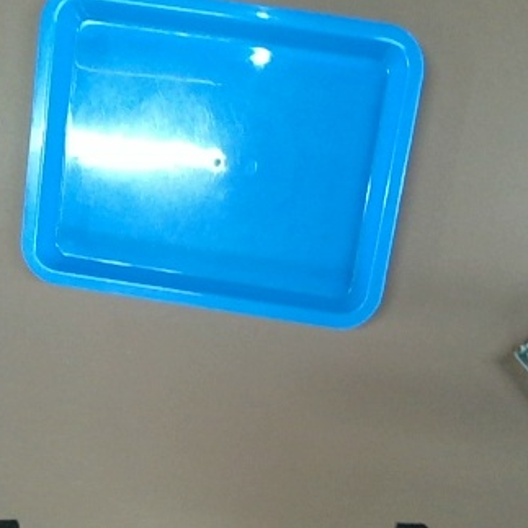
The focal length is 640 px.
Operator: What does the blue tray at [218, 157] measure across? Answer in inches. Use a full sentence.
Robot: The physical width of the blue tray at [218, 157] comes out to 13.1 inches.
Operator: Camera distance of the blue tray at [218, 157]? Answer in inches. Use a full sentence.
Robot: The depth of the blue tray at [218, 157] is 23.0 inches.
